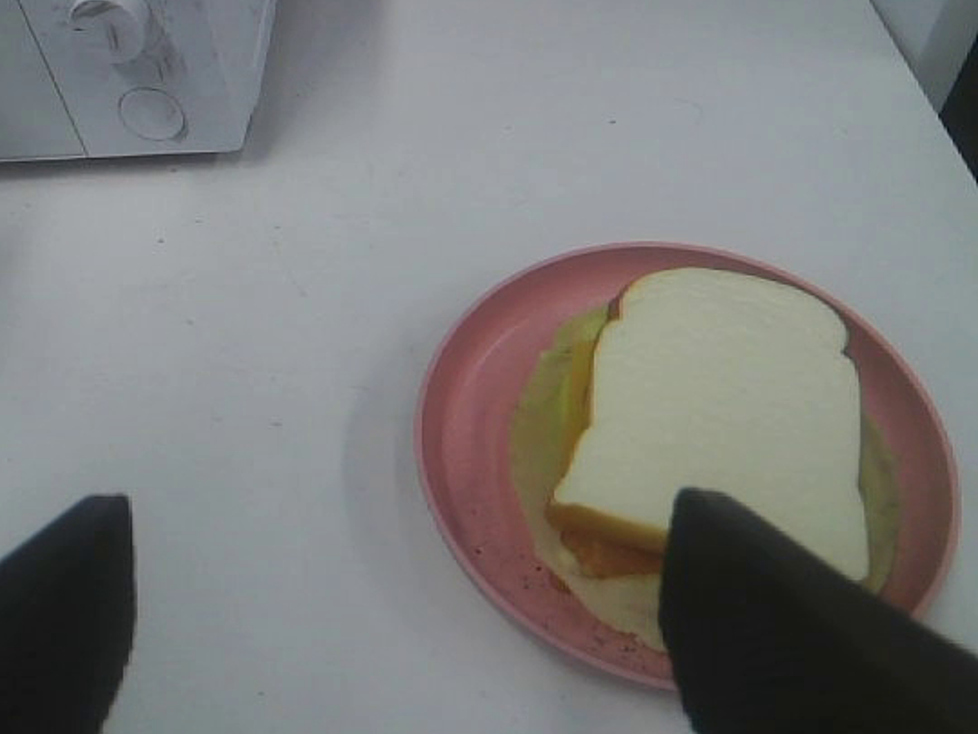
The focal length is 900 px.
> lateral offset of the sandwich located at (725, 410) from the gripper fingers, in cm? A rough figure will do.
Right: 13cm
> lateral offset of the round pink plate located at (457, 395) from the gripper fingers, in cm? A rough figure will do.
Right: 3cm
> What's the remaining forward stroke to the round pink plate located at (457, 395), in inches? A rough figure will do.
11in
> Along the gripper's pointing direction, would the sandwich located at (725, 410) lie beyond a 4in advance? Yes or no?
Yes
